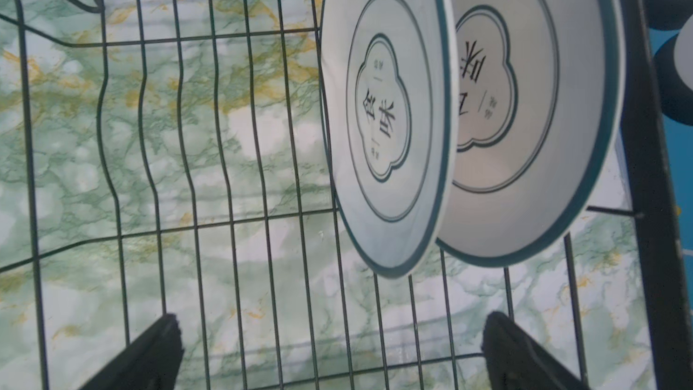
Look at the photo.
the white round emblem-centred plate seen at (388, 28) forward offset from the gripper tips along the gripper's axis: 3.6 inches
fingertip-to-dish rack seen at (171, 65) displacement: left 5.0 inches, up 1.4 inches and forward 7.7 inches
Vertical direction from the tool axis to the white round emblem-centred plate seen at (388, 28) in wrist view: up
